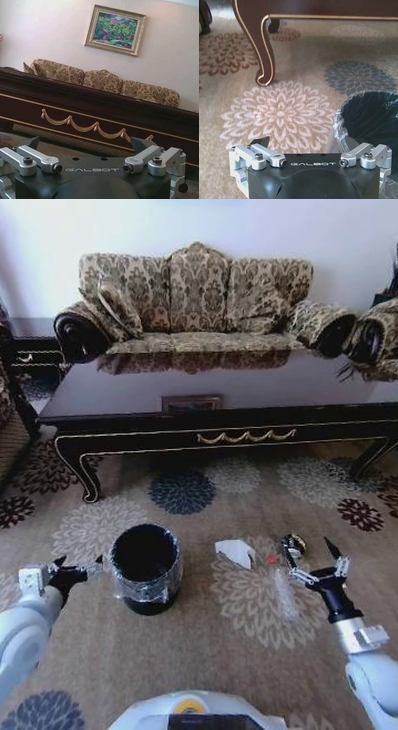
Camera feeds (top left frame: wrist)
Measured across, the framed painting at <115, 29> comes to 0.80 meters.
